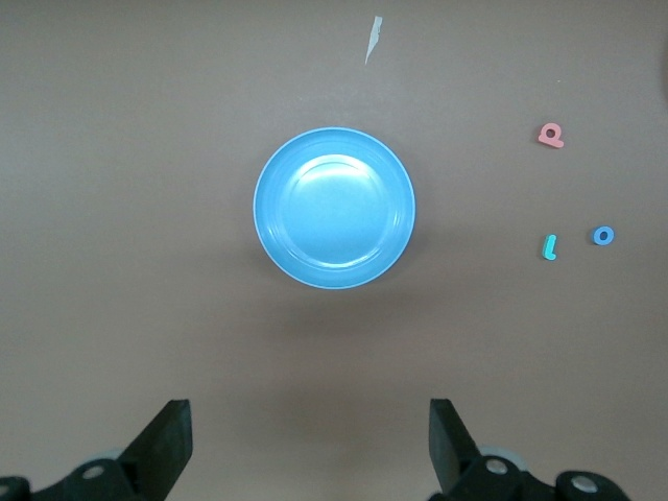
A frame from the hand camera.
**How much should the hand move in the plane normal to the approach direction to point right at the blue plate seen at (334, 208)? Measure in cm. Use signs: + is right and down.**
0.6, -9.0

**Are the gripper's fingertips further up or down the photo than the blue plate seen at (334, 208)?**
down

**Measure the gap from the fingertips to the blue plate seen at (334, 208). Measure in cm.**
36.9

